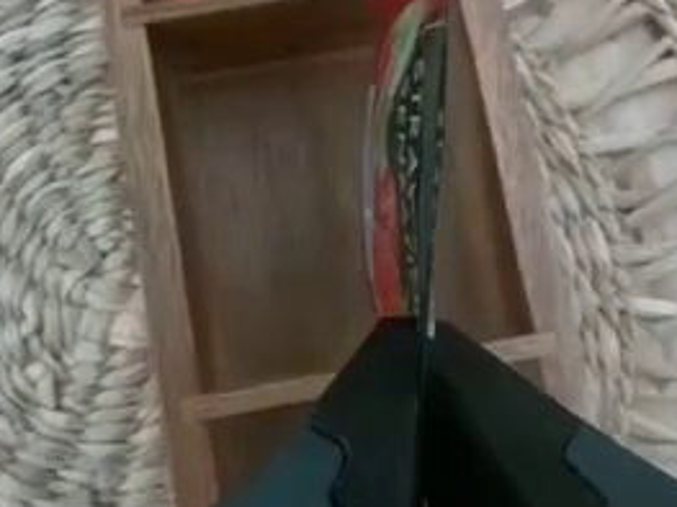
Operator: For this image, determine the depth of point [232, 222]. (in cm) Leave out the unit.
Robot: 20.2
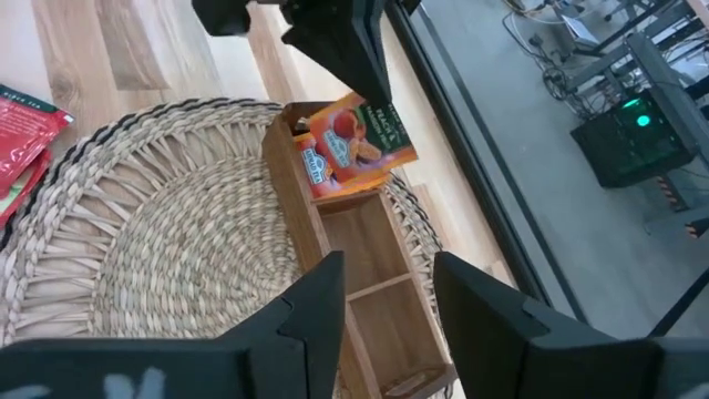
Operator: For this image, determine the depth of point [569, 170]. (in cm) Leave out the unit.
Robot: 225.0
